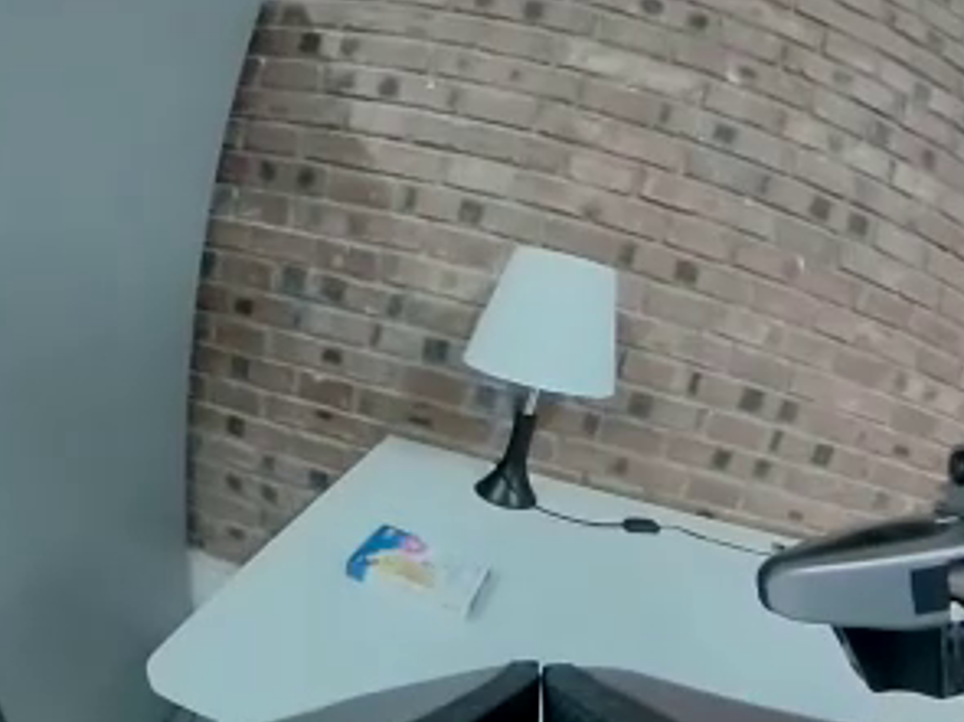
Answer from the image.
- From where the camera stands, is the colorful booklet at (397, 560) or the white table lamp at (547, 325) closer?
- the colorful booklet
